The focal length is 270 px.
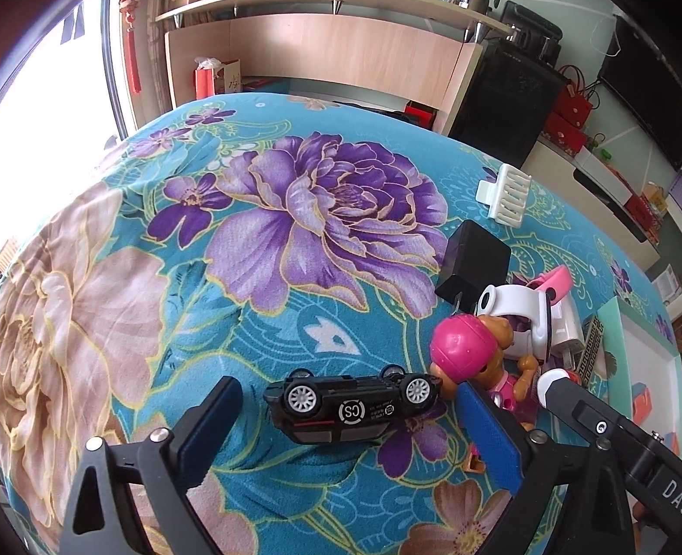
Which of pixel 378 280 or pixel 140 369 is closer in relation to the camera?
pixel 140 369

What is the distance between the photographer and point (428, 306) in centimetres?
15.4

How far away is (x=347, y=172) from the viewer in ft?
0.732

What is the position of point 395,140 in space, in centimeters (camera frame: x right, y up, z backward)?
(6.0, 15.6, -27.1)

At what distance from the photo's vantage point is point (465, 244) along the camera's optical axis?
152 mm

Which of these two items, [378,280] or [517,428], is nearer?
[517,428]

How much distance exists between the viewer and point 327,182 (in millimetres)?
211

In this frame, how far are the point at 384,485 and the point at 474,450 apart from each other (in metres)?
0.047

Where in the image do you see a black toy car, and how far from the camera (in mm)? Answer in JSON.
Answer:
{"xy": [351, 406], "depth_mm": 88}

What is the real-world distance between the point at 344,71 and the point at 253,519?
1496mm

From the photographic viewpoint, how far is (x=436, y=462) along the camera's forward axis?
0.329 feet

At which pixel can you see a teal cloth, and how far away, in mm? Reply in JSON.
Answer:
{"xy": [299, 343], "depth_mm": 129}

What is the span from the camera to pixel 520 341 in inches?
4.86

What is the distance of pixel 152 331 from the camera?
11.9 centimetres

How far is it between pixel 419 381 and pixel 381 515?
0.068 m

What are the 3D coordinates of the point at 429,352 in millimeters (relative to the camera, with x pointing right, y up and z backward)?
(49, -41, -136)

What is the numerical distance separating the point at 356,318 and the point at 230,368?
71 millimetres

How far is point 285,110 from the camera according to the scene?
0.956ft
